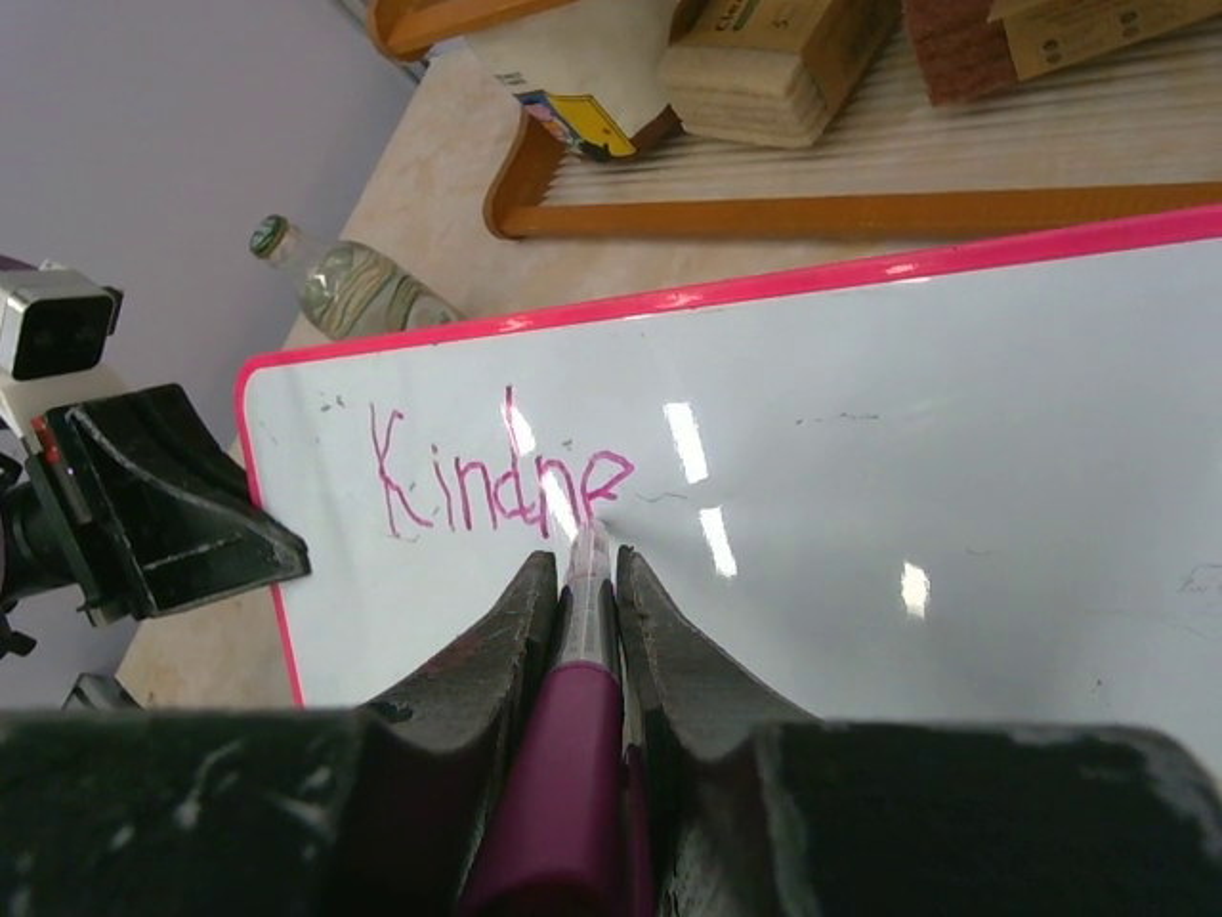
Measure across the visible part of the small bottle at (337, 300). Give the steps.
True size ≈ 5.9 cm
Edges: (317, 327), (375, 251)
Size in pixels = √((375 − 317)² + (327 − 251)²) = 96 px
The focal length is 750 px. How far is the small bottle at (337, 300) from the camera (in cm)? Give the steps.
Distance = focal length × true size ÷ size in pixels = 750 × 5.9 ÷ 96 = 46.1 cm
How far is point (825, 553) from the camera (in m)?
0.178
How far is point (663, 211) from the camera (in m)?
0.469
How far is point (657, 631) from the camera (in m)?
0.102
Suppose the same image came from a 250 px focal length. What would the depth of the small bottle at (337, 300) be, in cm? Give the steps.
Distance = focal length × true size ÷ size in pixels = 250 × 5.9 ÷ 96 = 15.4 cm
